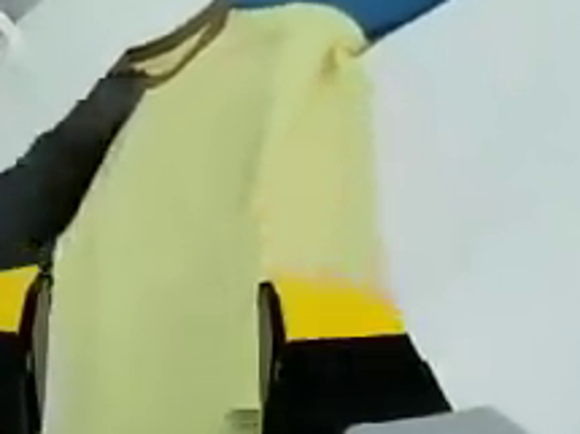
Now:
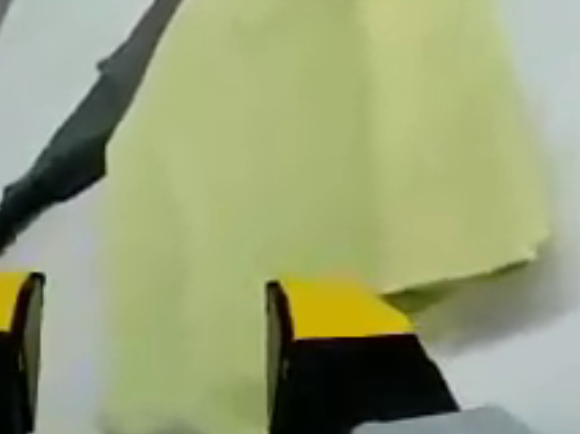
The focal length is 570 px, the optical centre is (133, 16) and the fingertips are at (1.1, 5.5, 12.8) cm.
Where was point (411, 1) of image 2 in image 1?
[302, 167]
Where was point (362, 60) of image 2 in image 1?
[258, 211]
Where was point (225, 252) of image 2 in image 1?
[140, 343]
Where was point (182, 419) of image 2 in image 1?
out of view
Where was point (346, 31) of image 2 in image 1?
[252, 183]
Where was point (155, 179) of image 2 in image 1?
[90, 273]
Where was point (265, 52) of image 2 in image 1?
[185, 186]
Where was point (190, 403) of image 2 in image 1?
out of view
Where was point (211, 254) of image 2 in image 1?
[129, 344]
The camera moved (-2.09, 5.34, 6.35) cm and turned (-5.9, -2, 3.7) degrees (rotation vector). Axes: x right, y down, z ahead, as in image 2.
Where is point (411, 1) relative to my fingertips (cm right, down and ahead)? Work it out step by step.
Match in image 1: (302, 167)
Lens distortion: too large to triangulate
Depth by eye ~ 24.9 cm
Right of the camera ~ 13.2 cm
Down from the camera ~ -0.7 cm
From the fingertips = (right, down, depth) - fingertips = (13.2, -0.7, 24.9) - (1.1, 5.5, 12.8) = (12.1, -6.2, 12.1) cm
If I closed now, would that point be between the fingertips? no
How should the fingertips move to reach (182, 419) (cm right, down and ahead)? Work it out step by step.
Match in image 1: out of view, so can't triangulate
Depth by eye ~ 19.8 cm
Right of the camera ~ 2.1 cm
Down from the camera ~ 17.2 cm
From the fingertips = (right, down, depth) - fingertips = (2.1, 17.2, 19.8) - (1.1, 5.5, 12.8) = (1.0, 11.7, 7.0) cm
If I closed now, would that point be between the fingertips? no
